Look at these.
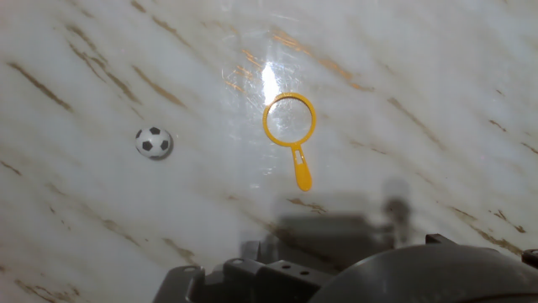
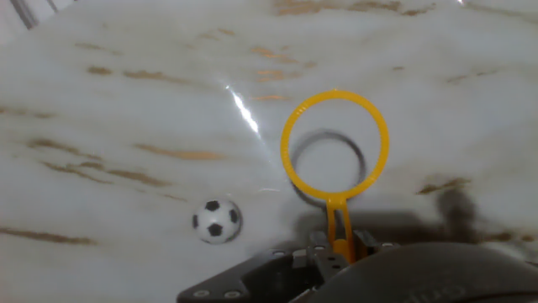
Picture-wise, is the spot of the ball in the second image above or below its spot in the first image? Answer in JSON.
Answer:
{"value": "below"}
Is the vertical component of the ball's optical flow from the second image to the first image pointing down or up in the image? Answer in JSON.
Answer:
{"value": "up"}
